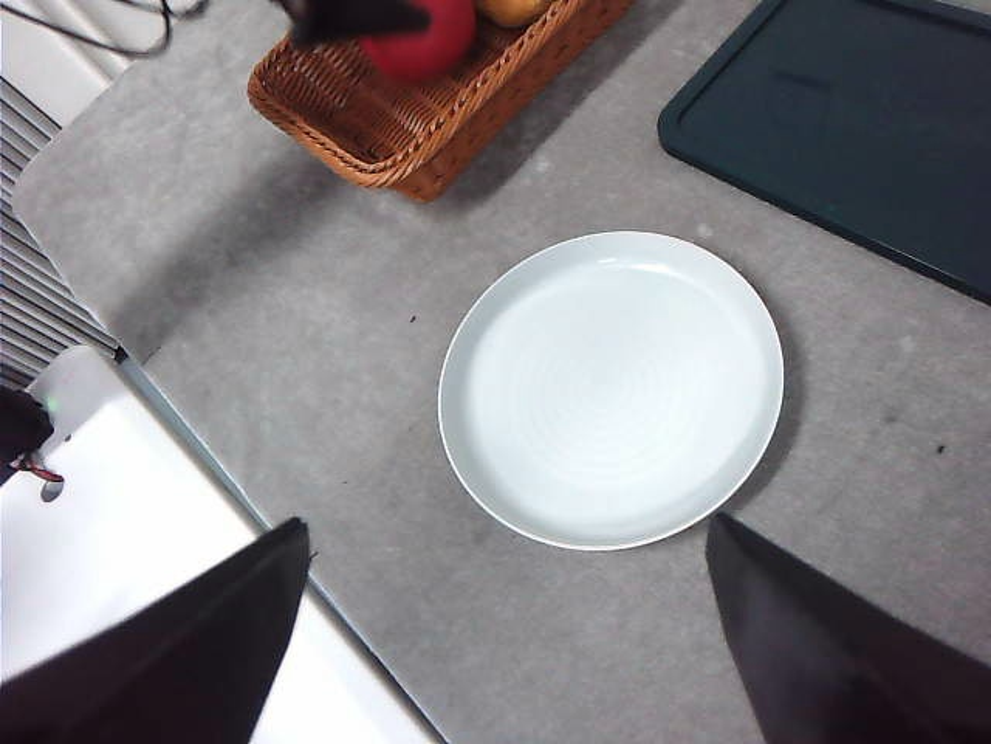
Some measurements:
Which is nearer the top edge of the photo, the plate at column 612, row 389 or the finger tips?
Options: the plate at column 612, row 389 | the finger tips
the plate at column 612, row 389
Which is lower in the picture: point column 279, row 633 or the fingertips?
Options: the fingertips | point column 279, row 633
point column 279, row 633
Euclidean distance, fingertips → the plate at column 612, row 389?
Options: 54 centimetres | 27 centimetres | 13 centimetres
27 centimetres
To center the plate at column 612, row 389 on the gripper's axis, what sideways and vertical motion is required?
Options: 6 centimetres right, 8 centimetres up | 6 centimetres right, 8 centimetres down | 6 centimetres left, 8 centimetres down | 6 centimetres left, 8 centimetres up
6 centimetres right, 8 centimetres down
